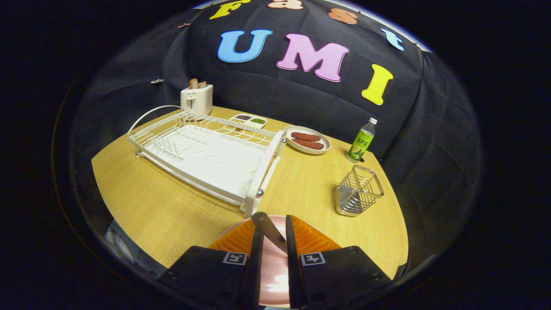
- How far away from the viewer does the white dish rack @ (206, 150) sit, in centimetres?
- 36.6 cm
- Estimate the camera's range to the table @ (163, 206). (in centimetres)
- 18.8 cm
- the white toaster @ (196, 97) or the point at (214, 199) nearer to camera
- the point at (214, 199)
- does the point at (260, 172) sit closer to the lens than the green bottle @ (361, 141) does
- yes
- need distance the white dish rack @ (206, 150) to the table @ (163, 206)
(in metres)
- 0.225 m
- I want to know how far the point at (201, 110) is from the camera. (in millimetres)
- 487 mm
